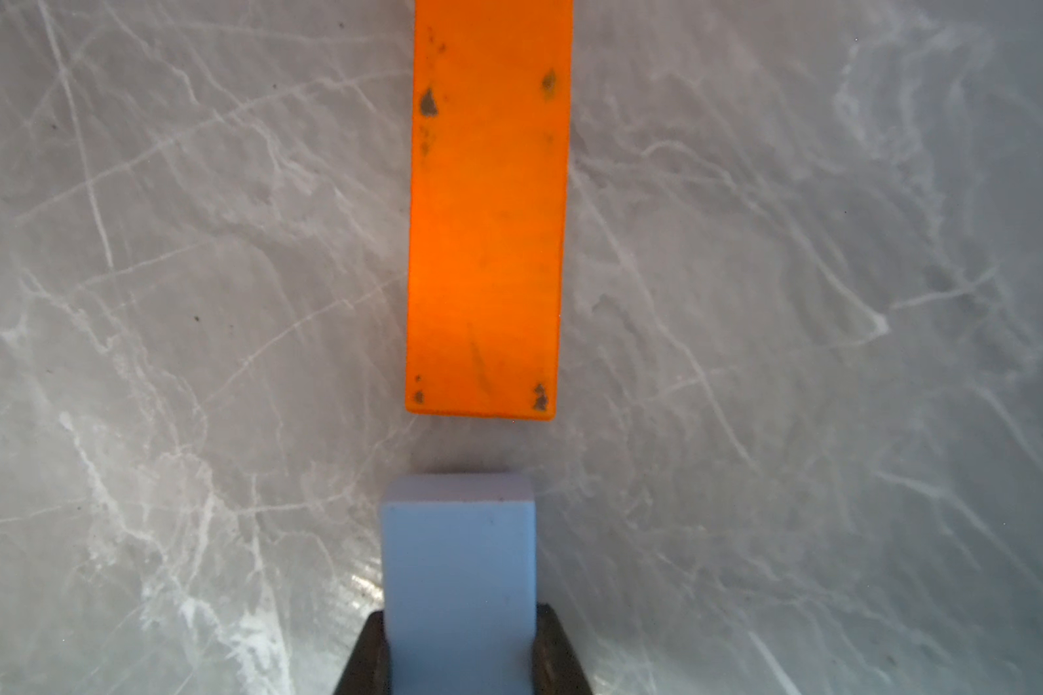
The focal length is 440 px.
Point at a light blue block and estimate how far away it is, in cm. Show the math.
Position in the image: (456, 522)
Edge pixels: (386, 631), (535, 629)
Size in the image = sqrt((535 - 386)**2 + (631 - 629)**2) = 149 px
Real size ~ 2.8 cm
Distance = focal length * real size / size in the image = 440 * 2.8 / 149 = 8.3 cm
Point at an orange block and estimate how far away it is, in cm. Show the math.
Position in the image: (491, 47)
Edge pixels: (411, 206), (564, 210)
Size in the image = sqrt((564 - 411)**2 + (210 - 206)**2) = 153 px
Real size ~ 2.8 cm
Distance = focal length * real size / size in the image = 440 * 2.8 / 153 = 8.1 cm
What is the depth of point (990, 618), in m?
0.091
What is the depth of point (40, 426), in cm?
10.7
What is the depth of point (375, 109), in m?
0.095
